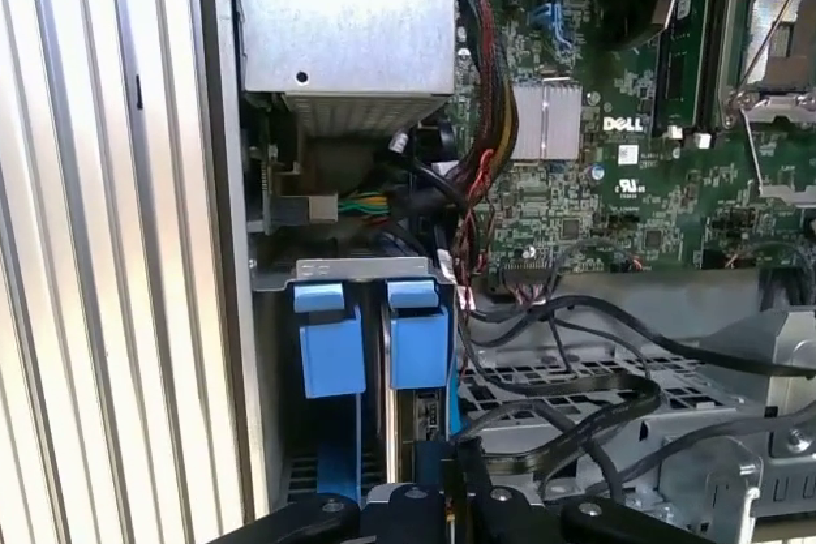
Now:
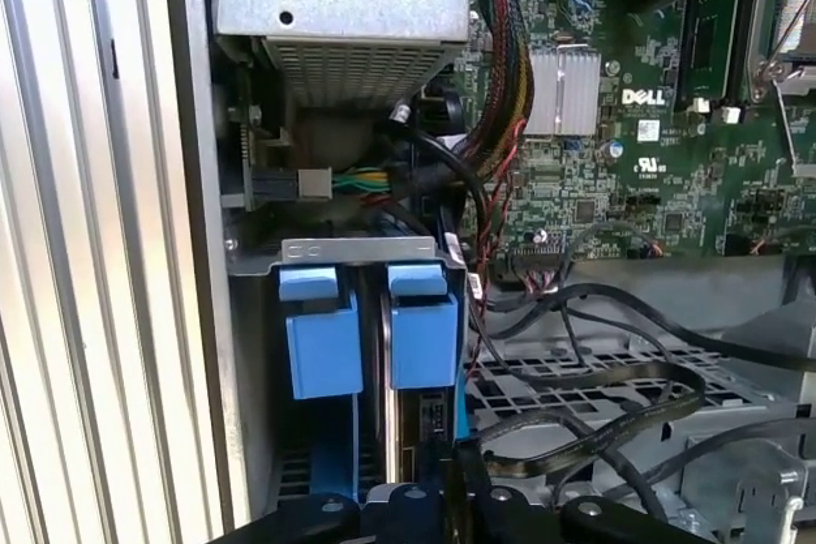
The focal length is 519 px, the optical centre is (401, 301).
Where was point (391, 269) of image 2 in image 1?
[390, 285]
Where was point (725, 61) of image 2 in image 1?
[694, 93]
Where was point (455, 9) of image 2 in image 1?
[442, 68]
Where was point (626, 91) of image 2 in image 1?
[606, 119]
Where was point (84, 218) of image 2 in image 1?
[108, 237]
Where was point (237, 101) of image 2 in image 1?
[258, 141]
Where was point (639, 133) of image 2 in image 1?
[619, 157]
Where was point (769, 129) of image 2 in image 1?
[740, 153]
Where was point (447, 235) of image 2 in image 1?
[440, 252]
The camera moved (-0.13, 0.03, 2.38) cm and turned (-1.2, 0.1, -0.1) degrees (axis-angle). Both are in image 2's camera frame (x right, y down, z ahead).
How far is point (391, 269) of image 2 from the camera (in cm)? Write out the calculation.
In image 1: (390, 285)
Lens distortion: small
Without the rotation = (390, 285) rotated by (1.2, -0.1, 0.1) degrees = (389, 274)
Parallax in y = 274 - 269 = 5 px, too small to triangulate
Depth by eye ~ 15.3 cm
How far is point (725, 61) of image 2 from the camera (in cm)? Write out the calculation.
In image 1: (694, 93)
Lens distortion: small
Without the rotation = (694, 93) rotated by (1.2, -0.1, 0.1) degrees = (696, 81)
Parallax in x = 696 - 725 = -29 px
Pixels from centre = 696 - 401 = 295 px
Depth = (focal length * move right - pixels from centre * move ahead) / parallax = (519 * (-0.13) - 295 * 2.38) / (-29) = (-67.47 - 702.1) / (-29) = -769.57 / (-29) = 26.5 cm
